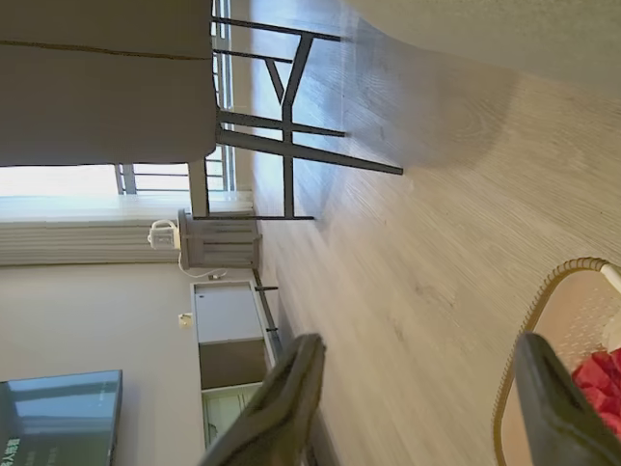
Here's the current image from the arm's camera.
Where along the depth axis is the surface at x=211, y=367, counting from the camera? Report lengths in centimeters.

266.1 cm

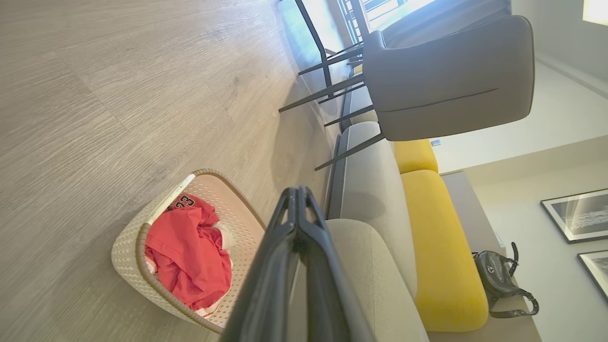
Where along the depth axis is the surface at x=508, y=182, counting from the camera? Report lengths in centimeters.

230.7 cm

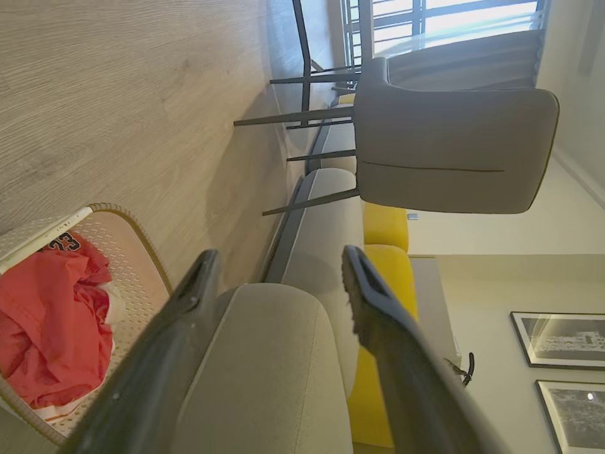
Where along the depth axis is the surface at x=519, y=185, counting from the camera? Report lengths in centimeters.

90.3 cm

